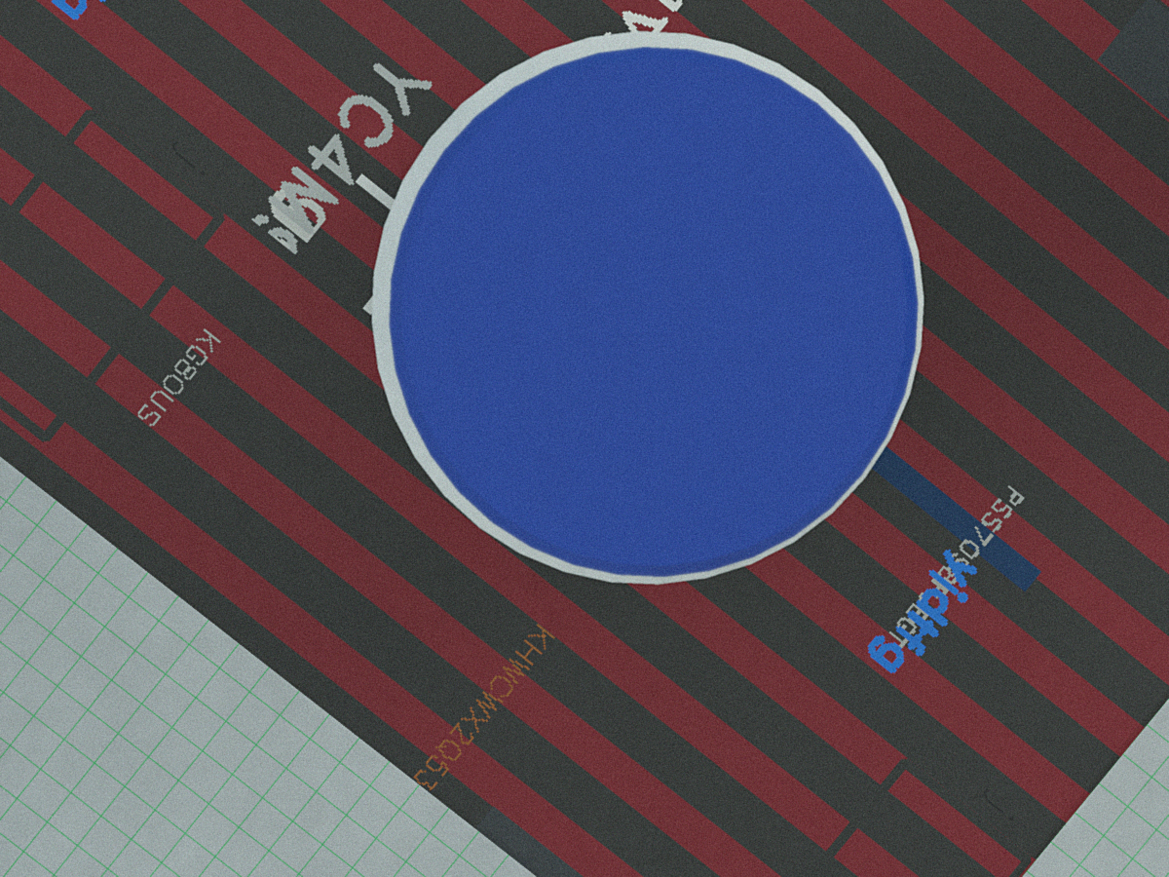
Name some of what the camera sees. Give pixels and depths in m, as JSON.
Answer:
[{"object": "jar", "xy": [647, 307], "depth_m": 0.413}]

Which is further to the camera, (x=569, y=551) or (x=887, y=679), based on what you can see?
(x=887, y=679)

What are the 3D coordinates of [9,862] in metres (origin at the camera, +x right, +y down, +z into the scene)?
(-0.258, 0.191, 1.217)

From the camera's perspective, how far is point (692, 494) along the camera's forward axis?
1.362ft

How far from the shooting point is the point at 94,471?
550mm

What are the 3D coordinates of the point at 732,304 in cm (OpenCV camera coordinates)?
(2.3, -2.0, 41.3)

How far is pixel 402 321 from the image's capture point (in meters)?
0.41

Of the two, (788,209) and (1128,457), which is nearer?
(788,209)

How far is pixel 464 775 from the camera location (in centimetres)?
55.7

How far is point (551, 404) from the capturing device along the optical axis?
0.41 meters

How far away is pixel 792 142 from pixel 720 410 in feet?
0.14

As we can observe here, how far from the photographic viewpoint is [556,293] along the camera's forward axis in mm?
412

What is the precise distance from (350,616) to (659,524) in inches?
6.01

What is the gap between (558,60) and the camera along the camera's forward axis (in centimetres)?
42.7

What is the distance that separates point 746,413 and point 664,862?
0.17 m

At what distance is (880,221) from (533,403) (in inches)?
2.35

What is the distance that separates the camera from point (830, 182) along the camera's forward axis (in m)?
0.41
